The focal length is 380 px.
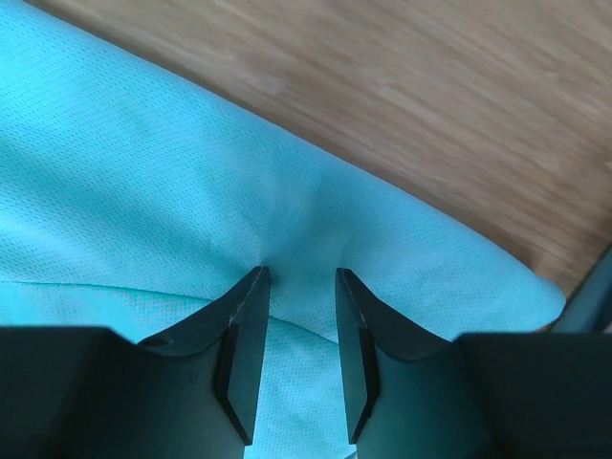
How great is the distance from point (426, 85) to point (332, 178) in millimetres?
48

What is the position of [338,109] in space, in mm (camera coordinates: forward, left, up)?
(135, -11, 43)

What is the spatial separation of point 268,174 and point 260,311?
0.048m

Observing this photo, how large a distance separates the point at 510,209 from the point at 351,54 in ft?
0.298

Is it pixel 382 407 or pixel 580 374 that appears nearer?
pixel 580 374

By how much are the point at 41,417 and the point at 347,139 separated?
125mm

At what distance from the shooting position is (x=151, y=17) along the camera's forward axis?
4.70 inches

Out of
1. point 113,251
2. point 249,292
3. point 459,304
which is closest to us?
point 249,292

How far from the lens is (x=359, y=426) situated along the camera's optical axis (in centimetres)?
8.8

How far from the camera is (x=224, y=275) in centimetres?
14.4

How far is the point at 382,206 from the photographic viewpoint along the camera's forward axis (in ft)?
0.469

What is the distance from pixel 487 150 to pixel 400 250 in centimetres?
5.2

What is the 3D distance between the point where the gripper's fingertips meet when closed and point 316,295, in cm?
1.2

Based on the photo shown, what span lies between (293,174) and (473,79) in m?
0.075

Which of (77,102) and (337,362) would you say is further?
(337,362)

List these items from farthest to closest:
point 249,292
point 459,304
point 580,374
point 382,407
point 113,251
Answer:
point 459,304 > point 113,251 > point 249,292 > point 382,407 > point 580,374

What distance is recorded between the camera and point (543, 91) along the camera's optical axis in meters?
0.140

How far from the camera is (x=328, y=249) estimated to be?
14.8 cm

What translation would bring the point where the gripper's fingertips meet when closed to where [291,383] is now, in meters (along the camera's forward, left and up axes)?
(0.011, 0.004, -0.049)

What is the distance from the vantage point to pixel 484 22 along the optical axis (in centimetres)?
13.0

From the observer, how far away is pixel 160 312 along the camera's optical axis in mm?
145

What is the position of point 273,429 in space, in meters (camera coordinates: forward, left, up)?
(0.167, 0.015, -0.090)

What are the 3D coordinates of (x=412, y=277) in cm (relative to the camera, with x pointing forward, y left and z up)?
(15.3, -4.3, -2.0)

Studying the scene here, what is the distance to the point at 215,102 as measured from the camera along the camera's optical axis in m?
0.126

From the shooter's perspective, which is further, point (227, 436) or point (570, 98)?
point (570, 98)

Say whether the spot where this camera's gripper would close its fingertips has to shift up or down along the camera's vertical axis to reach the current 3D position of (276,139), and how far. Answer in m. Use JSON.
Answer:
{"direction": "up", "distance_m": 0.050}

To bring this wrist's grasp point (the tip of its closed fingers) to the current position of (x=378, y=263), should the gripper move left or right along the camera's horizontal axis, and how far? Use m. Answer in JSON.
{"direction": "right", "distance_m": 0.031}
